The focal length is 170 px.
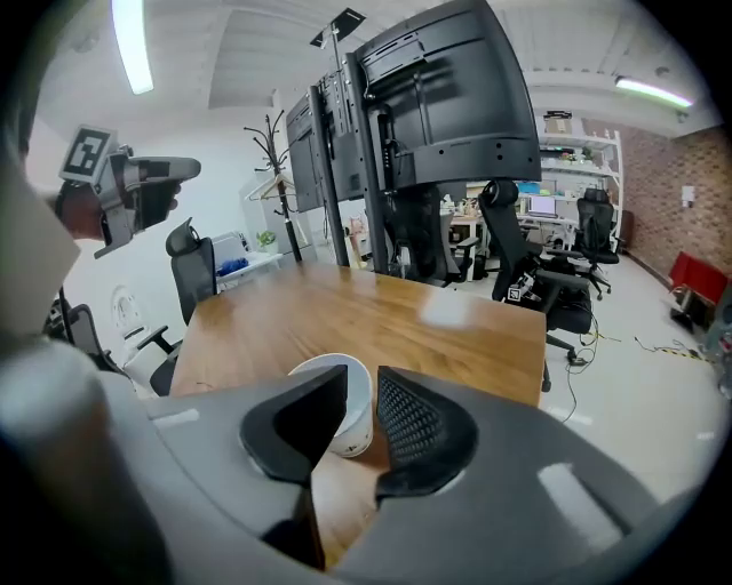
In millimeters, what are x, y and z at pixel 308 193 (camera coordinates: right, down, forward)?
(-310, -509, 845)

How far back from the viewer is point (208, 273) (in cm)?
68.4

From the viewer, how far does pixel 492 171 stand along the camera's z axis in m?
0.31

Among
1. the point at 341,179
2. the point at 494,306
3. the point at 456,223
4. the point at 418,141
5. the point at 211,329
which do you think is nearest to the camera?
the point at 494,306

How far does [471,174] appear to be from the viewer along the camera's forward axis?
34.3 cm

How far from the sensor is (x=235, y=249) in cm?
102.2

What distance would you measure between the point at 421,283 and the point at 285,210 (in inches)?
39.67

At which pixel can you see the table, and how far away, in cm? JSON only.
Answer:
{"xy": [343, 309], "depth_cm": 37.0}

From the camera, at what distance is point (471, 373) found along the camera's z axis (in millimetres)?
178

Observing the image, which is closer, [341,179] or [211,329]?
[211,329]

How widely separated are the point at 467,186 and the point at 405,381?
286.9cm

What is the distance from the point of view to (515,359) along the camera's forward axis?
17.4 centimetres

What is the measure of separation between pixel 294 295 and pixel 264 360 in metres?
0.26

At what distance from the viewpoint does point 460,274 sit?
1.03 m

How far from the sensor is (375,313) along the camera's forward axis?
13.19 inches

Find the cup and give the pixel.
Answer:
(359,414)

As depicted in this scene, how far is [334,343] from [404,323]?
0.12 metres

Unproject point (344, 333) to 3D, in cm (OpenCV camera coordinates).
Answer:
(-3.6, 8.0, 29.3)

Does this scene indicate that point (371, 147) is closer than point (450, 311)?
No
